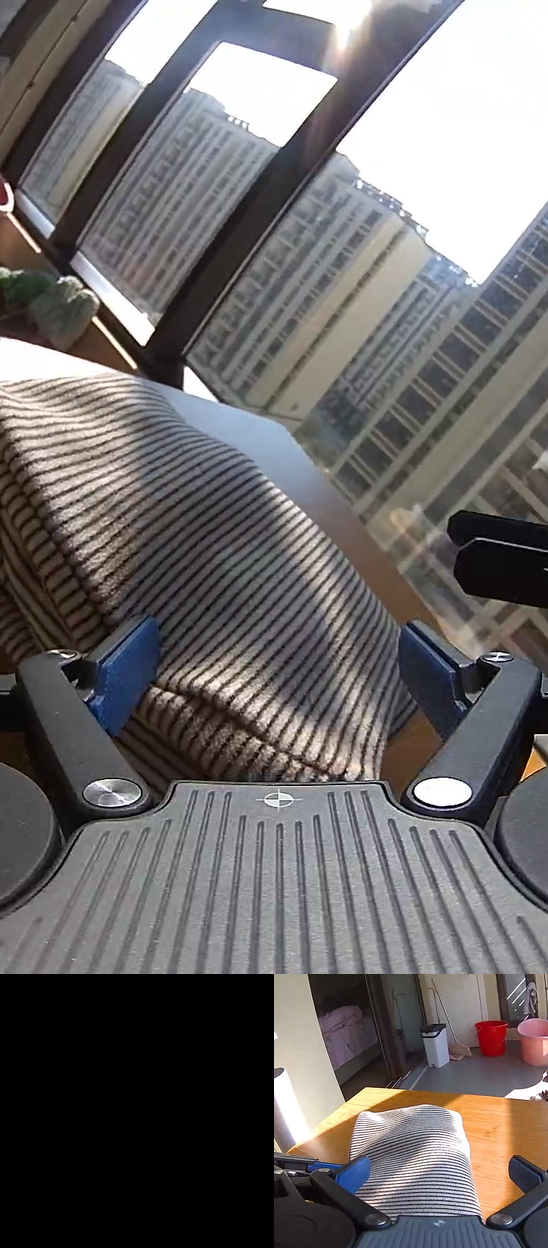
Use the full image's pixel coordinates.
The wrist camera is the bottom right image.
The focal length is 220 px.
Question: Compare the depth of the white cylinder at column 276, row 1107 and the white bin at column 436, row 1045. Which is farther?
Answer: the white bin

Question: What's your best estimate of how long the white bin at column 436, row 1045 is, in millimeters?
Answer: 417 mm

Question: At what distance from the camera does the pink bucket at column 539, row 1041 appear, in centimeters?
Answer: 159.2 cm

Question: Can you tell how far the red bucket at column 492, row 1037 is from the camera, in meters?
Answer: 1.935 m

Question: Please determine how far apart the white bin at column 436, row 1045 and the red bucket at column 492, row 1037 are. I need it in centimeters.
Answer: 54.8 cm

